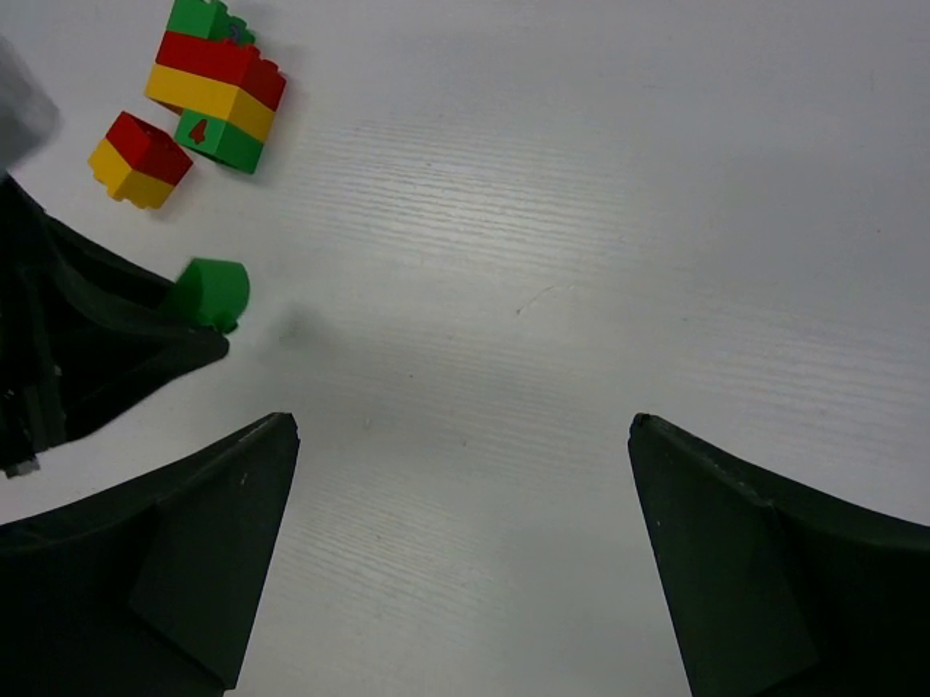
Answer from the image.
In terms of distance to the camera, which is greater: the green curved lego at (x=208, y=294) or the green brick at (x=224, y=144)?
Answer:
The green brick
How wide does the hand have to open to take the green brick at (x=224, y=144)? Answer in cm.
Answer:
2 centimetres
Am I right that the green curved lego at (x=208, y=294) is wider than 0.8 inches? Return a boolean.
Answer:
True
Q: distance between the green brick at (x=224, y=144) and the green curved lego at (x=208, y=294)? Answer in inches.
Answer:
4 inches
